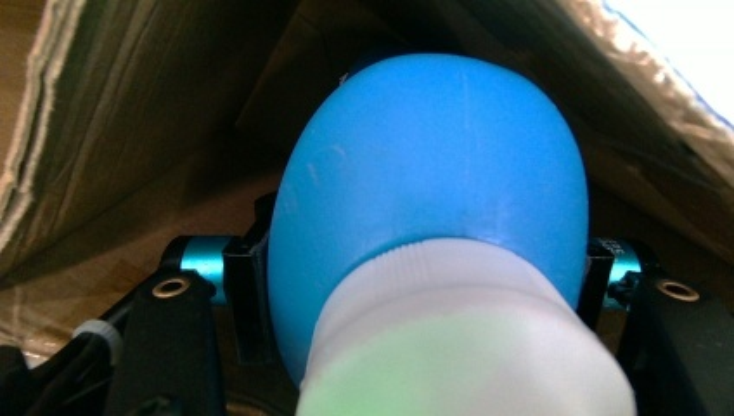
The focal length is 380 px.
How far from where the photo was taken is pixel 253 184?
0.610 feet

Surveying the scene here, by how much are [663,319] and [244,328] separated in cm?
9.3

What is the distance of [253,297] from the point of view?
0.095m

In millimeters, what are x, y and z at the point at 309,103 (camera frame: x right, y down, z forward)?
(-32, -58, 208)

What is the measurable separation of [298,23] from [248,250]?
144mm

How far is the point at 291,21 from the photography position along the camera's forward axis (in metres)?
0.191

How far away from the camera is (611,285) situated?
94 millimetres

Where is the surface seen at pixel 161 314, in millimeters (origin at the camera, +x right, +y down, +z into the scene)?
(-40, 21, 72)

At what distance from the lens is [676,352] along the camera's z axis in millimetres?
65

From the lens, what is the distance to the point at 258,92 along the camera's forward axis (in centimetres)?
20.5

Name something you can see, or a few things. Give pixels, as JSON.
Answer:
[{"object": "blue bottle", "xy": [433, 174]}]

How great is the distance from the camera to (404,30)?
0.191 m

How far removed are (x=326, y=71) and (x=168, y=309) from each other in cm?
15.9

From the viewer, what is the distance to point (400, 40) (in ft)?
0.643
